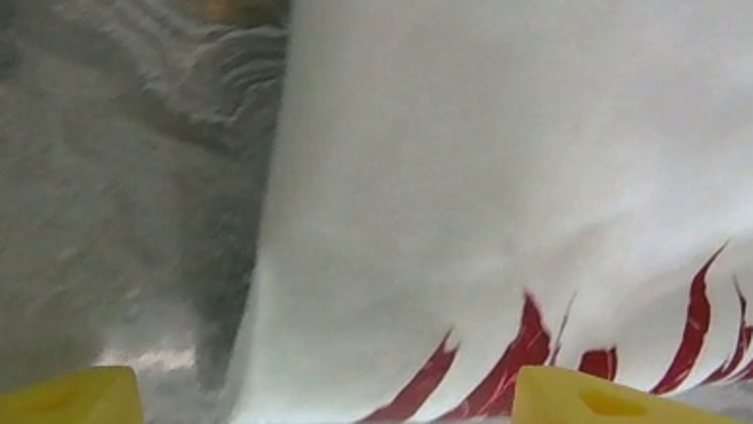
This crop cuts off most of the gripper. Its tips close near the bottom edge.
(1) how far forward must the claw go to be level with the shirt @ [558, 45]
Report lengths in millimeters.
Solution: Only counting the approach direction, the shirt @ [558, 45] is forward of the fingertip plane by 35 millimeters.
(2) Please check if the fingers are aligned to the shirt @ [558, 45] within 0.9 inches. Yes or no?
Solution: No.
